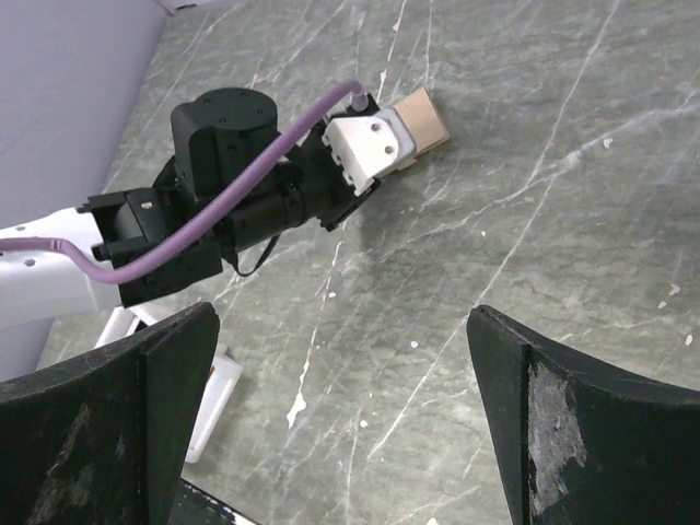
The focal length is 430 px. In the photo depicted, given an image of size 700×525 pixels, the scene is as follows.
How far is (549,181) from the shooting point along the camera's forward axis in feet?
1.37

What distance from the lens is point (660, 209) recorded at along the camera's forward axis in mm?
369

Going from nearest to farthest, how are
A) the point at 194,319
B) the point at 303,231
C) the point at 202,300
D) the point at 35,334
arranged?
the point at 194,319 → the point at 303,231 → the point at 202,300 → the point at 35,334

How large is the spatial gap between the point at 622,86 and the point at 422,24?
25.1cm

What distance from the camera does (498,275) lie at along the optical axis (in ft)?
1.36

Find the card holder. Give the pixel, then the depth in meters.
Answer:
(421,120), 0.477 meters

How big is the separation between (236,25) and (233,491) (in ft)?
2.27

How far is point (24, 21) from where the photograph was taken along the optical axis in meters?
0.65

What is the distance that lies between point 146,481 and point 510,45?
52.3 centimetres

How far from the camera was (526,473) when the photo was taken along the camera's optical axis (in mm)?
98

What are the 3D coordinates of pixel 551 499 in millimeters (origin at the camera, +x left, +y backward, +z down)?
(-39, -86, 48)

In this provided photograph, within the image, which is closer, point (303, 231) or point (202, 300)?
point (303, 231)

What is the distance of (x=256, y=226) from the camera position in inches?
13.95

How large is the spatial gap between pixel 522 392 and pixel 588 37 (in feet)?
1.54

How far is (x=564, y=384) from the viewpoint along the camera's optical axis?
8.0cm

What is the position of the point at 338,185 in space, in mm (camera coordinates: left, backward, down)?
(18, -388, -67)

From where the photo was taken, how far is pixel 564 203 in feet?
1.33

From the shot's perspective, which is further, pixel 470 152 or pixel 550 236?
pixel 470 152
